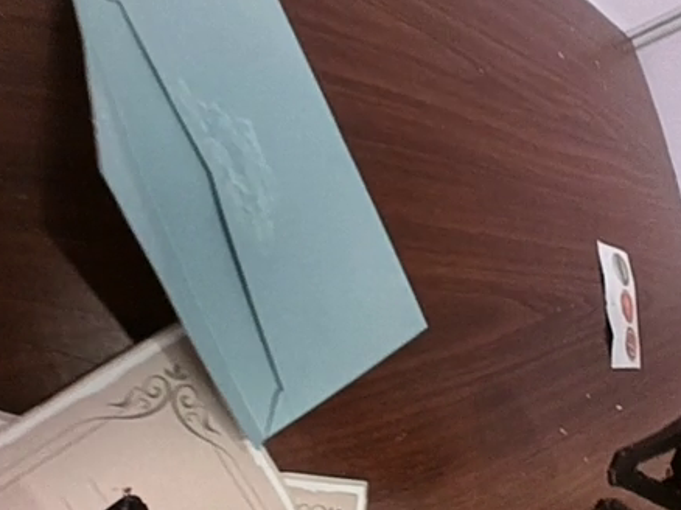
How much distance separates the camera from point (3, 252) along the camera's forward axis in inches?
6.43

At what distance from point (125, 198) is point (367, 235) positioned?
125 millimetres

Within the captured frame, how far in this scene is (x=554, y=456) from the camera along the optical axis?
12.68 inches

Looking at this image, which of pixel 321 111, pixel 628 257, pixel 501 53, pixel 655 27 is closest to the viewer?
pixel 321 111

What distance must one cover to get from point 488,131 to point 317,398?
237 millimetres

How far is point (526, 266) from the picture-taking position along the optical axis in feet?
1.15

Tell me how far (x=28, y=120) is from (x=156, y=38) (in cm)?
7.2

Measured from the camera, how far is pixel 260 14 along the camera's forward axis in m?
0.26

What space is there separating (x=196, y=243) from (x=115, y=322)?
47 mm

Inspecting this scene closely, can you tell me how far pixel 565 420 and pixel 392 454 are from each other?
6.62 inches

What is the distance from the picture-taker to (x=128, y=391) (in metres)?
0.17

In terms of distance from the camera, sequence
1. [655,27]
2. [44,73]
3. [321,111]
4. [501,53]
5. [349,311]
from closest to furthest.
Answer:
[44,73] < [349,311] < [321,111] < [501,53] < [655,27]

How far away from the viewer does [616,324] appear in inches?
16.35

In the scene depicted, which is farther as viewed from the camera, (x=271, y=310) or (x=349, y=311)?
(x=349, y=311)

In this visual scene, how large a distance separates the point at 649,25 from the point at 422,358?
0.79m

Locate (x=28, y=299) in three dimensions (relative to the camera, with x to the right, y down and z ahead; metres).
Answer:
(-0.112, 0.015, 0.166)

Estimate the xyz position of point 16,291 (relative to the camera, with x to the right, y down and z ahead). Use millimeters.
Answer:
(-116, 13, 163)

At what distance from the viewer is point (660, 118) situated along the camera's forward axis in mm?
732

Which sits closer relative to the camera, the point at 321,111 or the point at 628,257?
the point at 321,111

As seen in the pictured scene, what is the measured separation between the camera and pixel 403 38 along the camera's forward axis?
331 mm

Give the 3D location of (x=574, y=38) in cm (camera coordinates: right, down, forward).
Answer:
(27.4, -25.8, 54.0)

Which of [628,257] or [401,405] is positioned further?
[628,257]

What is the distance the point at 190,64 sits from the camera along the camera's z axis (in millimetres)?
226
